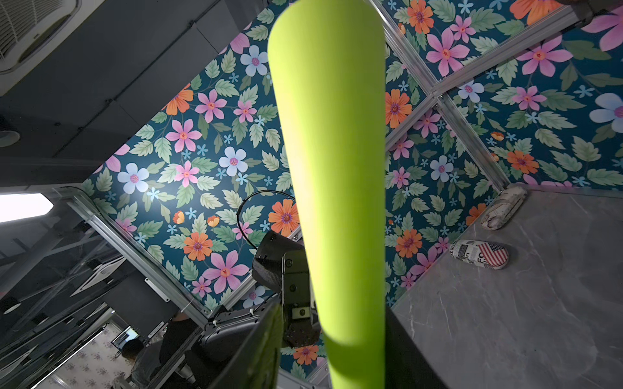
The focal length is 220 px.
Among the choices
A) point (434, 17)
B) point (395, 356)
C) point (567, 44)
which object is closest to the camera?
point (395, 356)

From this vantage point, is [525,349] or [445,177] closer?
[525,349]

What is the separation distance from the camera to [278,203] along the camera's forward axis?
28.95 inches

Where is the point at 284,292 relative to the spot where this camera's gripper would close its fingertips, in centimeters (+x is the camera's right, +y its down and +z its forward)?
(-3.9, 4.9, 13.1)

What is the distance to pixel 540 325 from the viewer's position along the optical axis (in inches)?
16.67

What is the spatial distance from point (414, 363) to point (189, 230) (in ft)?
2.58

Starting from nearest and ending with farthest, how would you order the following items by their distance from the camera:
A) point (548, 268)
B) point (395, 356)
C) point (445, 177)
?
point (395, 356) → point (548, 268) → point (445, 177)

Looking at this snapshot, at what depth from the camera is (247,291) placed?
73.3 cm

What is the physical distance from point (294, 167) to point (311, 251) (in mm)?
25

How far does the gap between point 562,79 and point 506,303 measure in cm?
46.6

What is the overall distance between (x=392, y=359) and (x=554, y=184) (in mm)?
863

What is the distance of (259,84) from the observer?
0.69 metres

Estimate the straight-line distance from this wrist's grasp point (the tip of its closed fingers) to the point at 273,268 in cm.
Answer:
20.5

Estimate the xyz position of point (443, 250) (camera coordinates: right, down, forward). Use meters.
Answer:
(0.451, 0.212, 0.812)

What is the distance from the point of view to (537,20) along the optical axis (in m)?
0.41

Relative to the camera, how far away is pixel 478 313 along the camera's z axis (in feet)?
1.71

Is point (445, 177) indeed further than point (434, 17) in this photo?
Yes

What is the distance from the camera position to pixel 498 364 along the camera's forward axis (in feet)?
1.39

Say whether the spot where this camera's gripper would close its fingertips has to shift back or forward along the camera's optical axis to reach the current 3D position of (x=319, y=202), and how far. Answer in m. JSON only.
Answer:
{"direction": "back", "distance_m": 0.035}

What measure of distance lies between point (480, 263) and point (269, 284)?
0.58m

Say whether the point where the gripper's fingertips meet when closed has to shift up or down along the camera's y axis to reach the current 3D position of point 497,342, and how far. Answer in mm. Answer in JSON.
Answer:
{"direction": "down", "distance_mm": 247}

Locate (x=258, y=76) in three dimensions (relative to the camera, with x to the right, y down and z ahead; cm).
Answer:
(-20.1, -33.5, 69.1)

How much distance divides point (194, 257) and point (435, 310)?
0.75 m

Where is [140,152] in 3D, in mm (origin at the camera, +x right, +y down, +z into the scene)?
(-556, -106, 666)

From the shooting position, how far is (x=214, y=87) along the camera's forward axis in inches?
26.81

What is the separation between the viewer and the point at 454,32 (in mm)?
560

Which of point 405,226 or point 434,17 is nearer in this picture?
point 434,17
